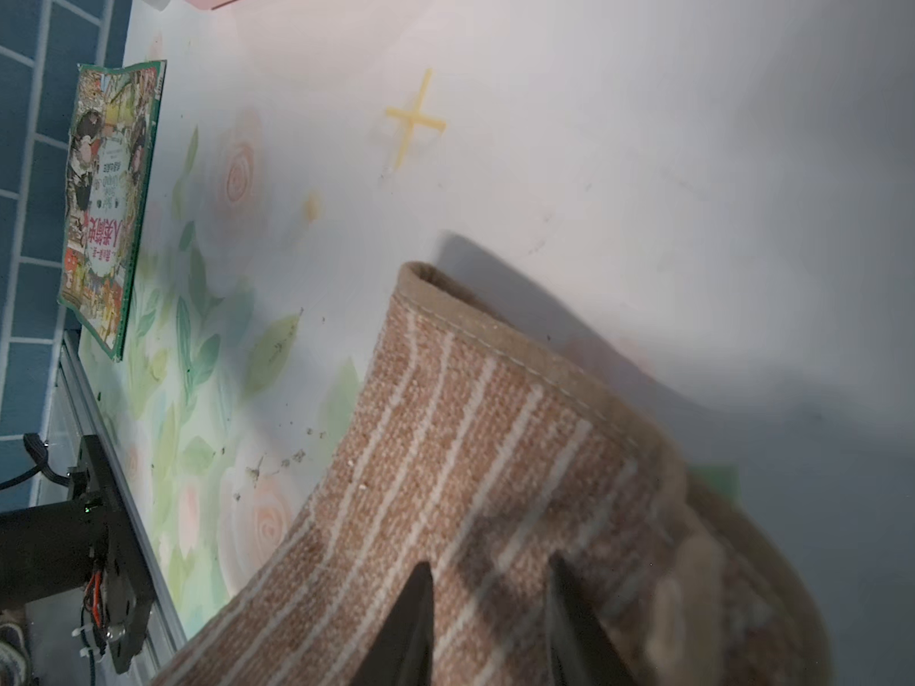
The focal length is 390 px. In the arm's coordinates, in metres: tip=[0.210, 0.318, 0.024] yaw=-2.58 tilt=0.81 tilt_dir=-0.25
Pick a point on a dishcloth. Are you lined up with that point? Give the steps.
Dishcloth: pixel (460, 462)
Where the gripper would land if lowered vertically: (484, 568)
Gap right in the image ≈ -0.008 m
Gap up in the image ≈ 0.024 m
Image right, in the arm's axes = (cos(yaw), sin(yaw)) = (cos(-2.58), sin(-2.58)) = (-0.846, -0.533)
Image up, in the arm's axes = (-sin(yaw), cos(yaw)) = (0.533, -0.846)
Move = gap right × image right + gap up × image up = -0.008 × (-0.846, -0.533) + 0.024 × (0.533, -0.846) = (0.020, -0.016) m
Target = tip + move = (0.210, 0.318) + (0.020, -0.016) = (0.230, 0.302) m
Length of the move = √(0.020² + (-0.016)²) = 0.026 m
Lined up (within 0.02 m)? 0.026 ≥ 0.02, so no
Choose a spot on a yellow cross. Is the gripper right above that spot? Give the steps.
Yellow cross: pixel (413, 119)
Where the gripper would land if lowered vertically: (484, 568)
Gap right in the image ≈ -0.035 m
Gap up in the image ≈ 0.130 m
Image right, in the arm's axes = (cos(yaw), sin(yaw)) = (cos(-2.58), sin(-2.58)) = (-0.846, -0.533)
Image up, in the arm's axes = (-sin(yaw), cos(yaw)) = (0.533, -0.846)
Move = gap right × image right + gap up × image up = -0.035 × (-0.846, -0.533) + 0.130 × (0.533, -0.846) = (0.099, -0.091) m
Target = tip + move = (0.210, 0.318) + (0.099, -0.091) = (0.309, 0.227) m
Length of the move = √(0.099² + (-0.091)²) = 0.134 m
Lined up (within 0.02 m)? 0.134 ≥ 0.02, so no
